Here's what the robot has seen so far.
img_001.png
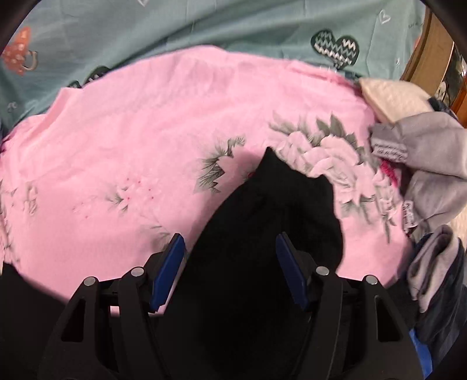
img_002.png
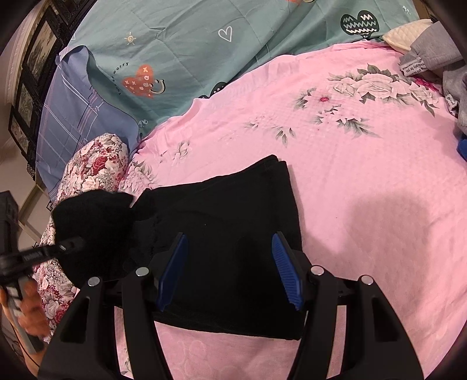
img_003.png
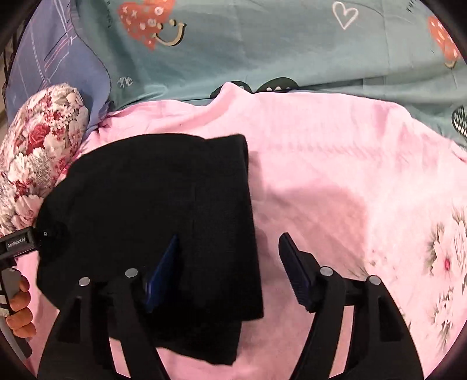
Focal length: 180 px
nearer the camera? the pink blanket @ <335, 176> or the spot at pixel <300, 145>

the pink blanket @ <335, 176>

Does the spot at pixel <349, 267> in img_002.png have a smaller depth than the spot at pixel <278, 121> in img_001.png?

yes

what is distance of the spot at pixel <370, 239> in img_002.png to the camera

about 4.4 in

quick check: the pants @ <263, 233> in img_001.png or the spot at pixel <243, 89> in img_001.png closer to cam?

the pants @ <263, 233> in img_001.png

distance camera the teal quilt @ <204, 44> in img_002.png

about 15.4 in

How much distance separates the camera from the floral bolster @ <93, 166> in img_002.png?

about 19.8 in

